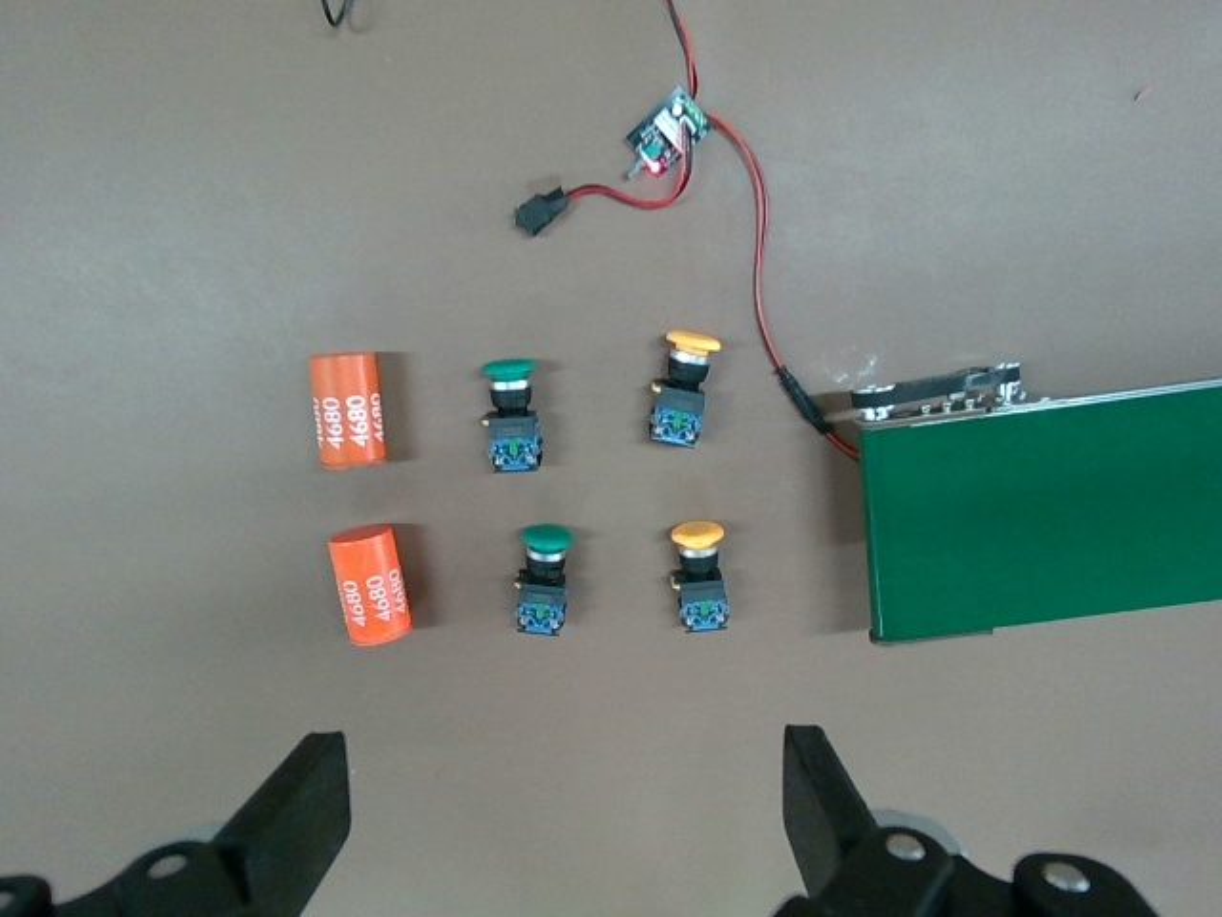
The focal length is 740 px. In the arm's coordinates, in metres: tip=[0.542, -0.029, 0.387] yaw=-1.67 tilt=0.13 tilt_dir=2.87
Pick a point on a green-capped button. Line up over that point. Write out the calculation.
Green-capped button: at (545, 539)
Spot straight below the gripper: (614, 434)
Gap right in the image ~ -0.052 m
Gap up in the image ~ -0.072 m
Image right, in the arm's axes = (cos(yaw), sin(yaw)) = (cos(-1.67), sin(-1.67)) = (-0.099, -0.995)
Image up, in the arm's axes = (-sin(yaw), cos(yaw)) = (0.995, -0.099)
Move = gap right * image right + gap up * image up = -0.052 * (-0.099, -0.995) + (-0.072) * (0.995, -0.099) = (-0.066, 0.059) m
Target = tip + move = (0.542, -0.029) + (-0.066, 0.059) = (0.476, 0.030) m
Distance to move = sqrt((-0.066)**2 + 0.059**2) = 0.089 m
Lined up before moving (within 0.02 m)? 0.089 >= 0.02, so no
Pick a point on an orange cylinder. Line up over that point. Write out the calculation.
Orange cylinder: at (346, 390)
Spot straight below the gripper: (614, 434)
Gap right in the image ~ -0.184 m
Gap up in the image ~ 0.042 m
Image right, in the arm's axes = (cos(yaw), sin(yaw)) = (cos(-1.67), sin(-1.67)) = (-0.099, -0.995)
Image up, in the arm's axes = (-sin(yaw), cos(yaw)) = (0.995, -0.099)
Move = gap right * image right + gap up * image up = -0.184 * (-0.099, -0.995) + 0.042 * (0.995, -0.099) = (0.060, 0.179) m
Target = tip + move = (0.542, -0.029) + (0.060, 0.179) = (0.602, 0.150) m
Distance to move = sqrt(0.060**2 + 0.179**2) = 0.189 m
Lined up before moving (within 0.02 m)? 0.189 >= 0.02, so no
